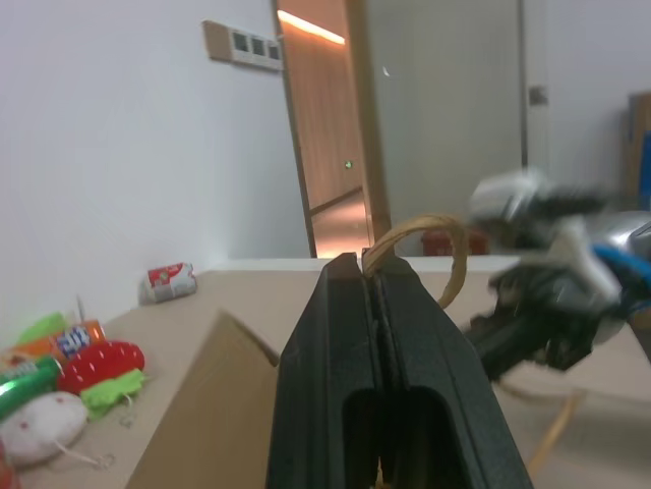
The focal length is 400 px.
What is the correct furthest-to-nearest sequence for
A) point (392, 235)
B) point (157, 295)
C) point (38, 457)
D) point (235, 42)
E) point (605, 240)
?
point (235, 42)
point (157, 295)
point (38, 457)
point (605, 240)
point (392, 235)

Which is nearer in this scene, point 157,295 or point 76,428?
point 76,428

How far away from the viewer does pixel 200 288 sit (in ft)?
2.78

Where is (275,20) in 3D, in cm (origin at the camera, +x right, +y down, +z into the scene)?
(-15.4, -69.1, 122.0)

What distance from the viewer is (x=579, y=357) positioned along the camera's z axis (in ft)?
0.74

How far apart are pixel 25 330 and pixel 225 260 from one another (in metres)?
0.48

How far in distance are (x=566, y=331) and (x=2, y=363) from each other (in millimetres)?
631

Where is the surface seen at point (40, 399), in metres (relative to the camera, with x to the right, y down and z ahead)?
(-0.299, 0.162, 0.414)

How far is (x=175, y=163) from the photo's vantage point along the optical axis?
2.872 ft

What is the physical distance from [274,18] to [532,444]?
50.78 inches

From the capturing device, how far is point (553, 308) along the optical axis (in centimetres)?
21.2

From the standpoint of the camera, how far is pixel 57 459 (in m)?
0.39

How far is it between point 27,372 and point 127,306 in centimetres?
30.2

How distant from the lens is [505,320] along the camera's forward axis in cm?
22.7

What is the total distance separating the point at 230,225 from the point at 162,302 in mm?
302

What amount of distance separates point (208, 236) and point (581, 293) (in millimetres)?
860

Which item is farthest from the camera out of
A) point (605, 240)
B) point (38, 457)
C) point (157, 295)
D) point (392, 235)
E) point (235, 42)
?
point (235, 42)

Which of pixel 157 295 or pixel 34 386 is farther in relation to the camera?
pixel 157 295

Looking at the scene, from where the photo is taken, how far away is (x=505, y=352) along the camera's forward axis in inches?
8.41

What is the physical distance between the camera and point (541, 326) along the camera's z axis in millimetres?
219

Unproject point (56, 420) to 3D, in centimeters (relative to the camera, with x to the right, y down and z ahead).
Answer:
(-26.9, 17.5, 39.4)

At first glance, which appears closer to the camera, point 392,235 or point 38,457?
point 392,235

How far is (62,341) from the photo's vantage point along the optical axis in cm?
55.4
